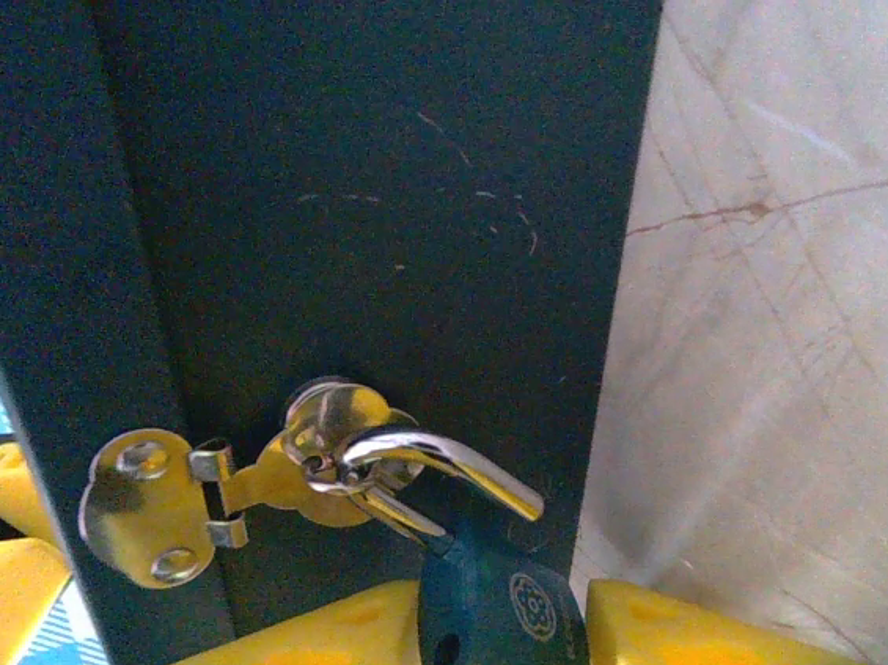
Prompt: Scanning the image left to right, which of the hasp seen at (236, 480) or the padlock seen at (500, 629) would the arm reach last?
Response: the padlock

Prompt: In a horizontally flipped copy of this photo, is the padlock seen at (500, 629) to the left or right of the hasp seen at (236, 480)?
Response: left

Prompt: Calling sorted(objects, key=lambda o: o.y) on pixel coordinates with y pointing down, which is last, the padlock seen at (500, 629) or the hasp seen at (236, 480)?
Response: the padlock

